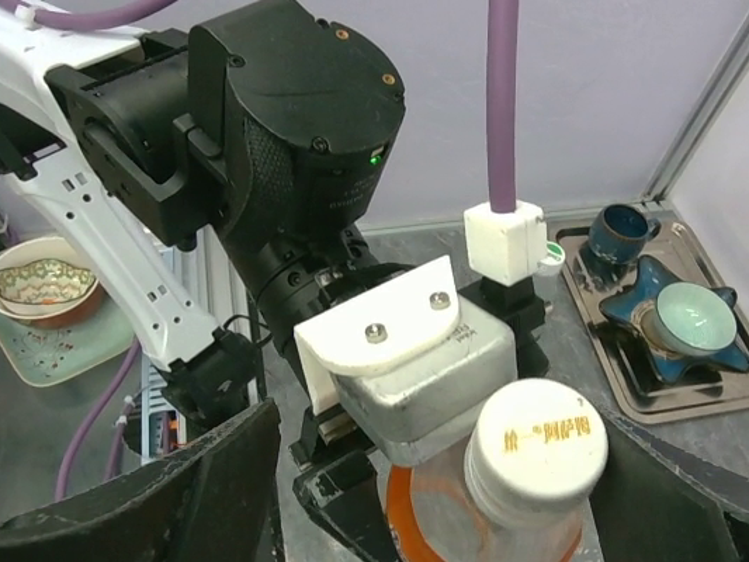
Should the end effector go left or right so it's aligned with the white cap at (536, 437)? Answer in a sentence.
Pretty sure it's right.
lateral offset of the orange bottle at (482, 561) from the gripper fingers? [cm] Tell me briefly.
Maybe 1.5 cm to the right.
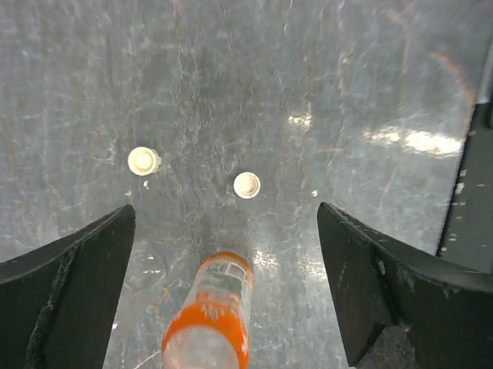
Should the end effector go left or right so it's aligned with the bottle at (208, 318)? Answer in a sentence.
Pretty sure it's left.
